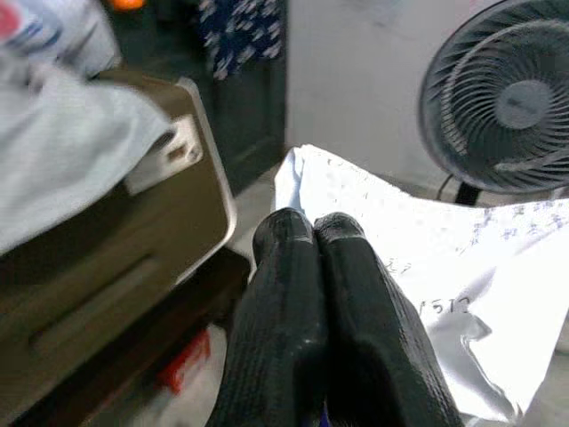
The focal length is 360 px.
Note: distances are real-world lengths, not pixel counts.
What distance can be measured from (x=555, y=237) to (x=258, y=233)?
0.105 m

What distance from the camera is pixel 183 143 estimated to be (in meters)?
0.376

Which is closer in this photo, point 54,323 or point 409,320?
point 409,320

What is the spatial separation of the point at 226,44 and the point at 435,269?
0.923 m

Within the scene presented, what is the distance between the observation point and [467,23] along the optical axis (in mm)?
457

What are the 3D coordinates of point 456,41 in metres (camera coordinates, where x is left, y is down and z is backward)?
(-0.225, -0.220, -0.469)

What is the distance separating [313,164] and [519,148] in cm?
47.7

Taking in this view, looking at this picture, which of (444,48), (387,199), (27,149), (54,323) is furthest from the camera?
(444,48)

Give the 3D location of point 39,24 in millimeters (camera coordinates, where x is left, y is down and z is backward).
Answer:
(235, -181, -352)

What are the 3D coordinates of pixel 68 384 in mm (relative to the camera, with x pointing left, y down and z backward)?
(189, 153, -321)

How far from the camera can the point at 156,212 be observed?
0.348m

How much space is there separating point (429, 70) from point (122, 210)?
43.3 cm

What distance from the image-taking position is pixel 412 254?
133 millimetres

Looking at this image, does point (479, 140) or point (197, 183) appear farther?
point (479, 140)

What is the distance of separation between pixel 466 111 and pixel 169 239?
42.9 cm

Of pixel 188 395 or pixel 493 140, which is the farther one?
pixel 188 395

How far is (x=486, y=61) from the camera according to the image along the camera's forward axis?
47.0 cm

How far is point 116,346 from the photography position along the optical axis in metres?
0.358

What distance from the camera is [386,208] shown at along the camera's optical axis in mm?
139

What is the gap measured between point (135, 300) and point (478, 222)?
1.054ft

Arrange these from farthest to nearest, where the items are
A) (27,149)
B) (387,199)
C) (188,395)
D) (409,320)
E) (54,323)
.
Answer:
1. (188,395)
2. (54,323)
3. (27,149)
4. (387,199)
5. (409,320)

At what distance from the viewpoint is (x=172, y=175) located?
0.356 m

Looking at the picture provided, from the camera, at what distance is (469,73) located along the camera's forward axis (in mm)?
483
